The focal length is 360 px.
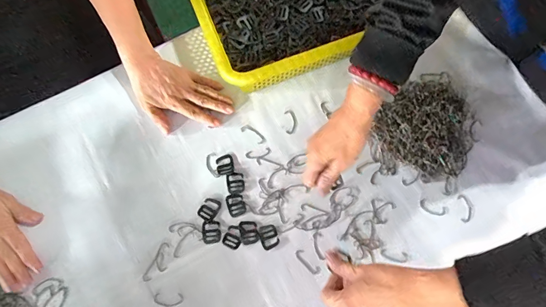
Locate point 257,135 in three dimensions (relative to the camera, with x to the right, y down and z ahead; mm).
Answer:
(-24, -28, 558)

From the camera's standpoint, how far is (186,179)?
535mm

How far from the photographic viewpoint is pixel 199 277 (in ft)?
1.61

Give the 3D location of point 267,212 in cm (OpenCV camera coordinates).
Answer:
(-0.8, 8.6, 52.1)

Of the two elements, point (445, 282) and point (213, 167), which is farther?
point (213, 167)

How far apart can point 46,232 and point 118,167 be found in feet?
0.43

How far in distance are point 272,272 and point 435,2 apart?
377 mm

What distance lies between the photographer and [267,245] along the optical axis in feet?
1.65

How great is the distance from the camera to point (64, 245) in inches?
19.95

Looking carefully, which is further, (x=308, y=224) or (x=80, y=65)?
(x=80, y=65)

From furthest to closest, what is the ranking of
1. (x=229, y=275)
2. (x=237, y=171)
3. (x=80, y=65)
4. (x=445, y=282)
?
(x=80, y=65)
(x=237, y=171)
(x=229, y=275)
(x=445, y=282)

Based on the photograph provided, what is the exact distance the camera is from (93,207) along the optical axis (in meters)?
0.53

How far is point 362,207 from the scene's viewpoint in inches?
20.60

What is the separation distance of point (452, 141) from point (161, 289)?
0.47m

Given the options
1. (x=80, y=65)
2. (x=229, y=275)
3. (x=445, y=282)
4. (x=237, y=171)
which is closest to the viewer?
(x=445, y=282)

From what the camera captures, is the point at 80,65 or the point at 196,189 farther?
the point at 80,65

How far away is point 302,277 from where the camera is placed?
493 mm

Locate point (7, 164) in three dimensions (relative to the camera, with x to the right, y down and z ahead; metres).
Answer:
(-0.397, 0.016, 0.539)

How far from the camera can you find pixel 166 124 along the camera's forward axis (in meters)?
0.55

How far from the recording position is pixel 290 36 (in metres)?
0.58

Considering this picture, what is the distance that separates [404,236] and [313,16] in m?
0.37

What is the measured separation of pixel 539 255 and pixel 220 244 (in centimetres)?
36.1

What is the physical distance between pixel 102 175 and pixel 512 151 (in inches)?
24.67
